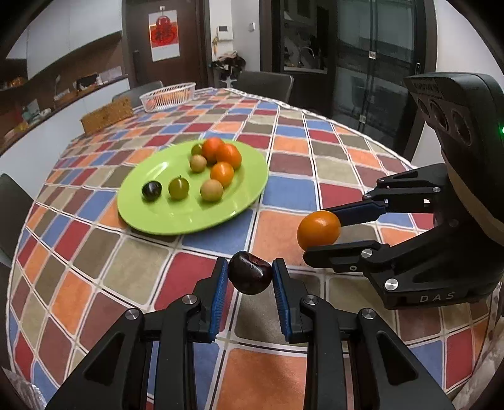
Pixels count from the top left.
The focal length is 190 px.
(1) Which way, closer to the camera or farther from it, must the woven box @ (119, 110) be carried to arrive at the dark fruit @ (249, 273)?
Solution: closer
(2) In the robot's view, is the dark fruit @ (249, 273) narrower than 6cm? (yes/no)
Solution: yes
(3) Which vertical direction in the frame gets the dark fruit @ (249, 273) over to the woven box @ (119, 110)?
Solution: up
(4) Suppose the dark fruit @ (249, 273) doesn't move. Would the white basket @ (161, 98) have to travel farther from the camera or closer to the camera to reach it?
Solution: closer
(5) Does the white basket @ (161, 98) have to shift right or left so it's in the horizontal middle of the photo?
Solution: right
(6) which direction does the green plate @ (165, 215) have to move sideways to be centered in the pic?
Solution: right
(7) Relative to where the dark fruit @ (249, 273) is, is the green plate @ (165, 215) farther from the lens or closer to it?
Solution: farther
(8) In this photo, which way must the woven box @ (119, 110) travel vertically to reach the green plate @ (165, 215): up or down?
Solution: down
